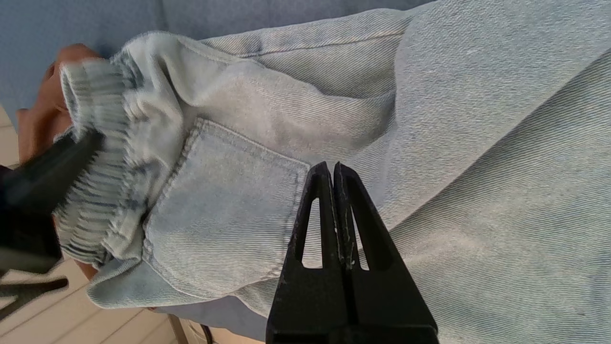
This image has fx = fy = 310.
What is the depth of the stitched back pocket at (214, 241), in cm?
23.6
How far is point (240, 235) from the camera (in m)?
0.220
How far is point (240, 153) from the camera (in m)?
0.249
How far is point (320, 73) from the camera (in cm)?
20.2
